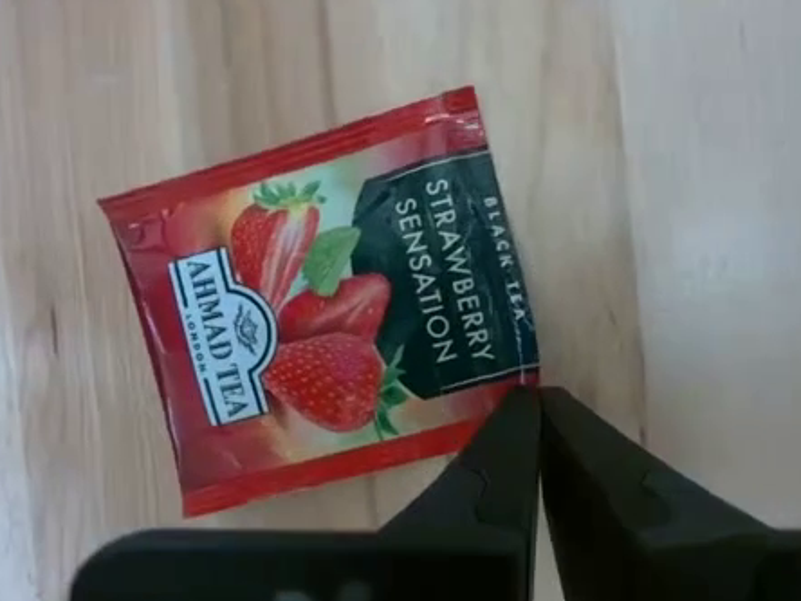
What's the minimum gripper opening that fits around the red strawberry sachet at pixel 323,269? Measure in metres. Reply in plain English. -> The breadth of the red strawberry sachet at pixel 323,269 is about 0.065 m.
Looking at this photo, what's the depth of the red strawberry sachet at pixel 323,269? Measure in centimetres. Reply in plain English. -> The depth of the red strawberry sachet at pixel 323,269 is 9.5 cm.
